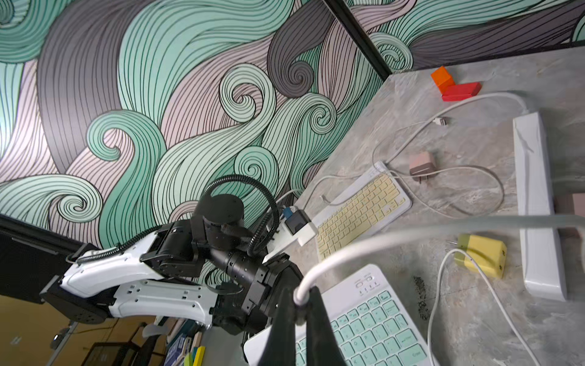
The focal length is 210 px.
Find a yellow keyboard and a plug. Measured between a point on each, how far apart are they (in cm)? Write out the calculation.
Yellow keyboard: pixel (378, 202), depth ≈ 44.7 cm
Plug: pixel (486, 249), depth ≈ 25.6 cm
Offset in the image plane ≈ 7.0 cm
Depth offset = 44.7 − 25.6 = 19.1 cm
Distance = √(offset in the image plane² + depth offset²) = √(7.0² + 19.1²) = 20.3 cm
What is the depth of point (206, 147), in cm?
66.1
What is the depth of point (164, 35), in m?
0.548
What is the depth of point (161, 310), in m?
0.424
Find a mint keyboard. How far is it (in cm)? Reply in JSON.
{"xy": [374, 334], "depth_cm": 25.7}
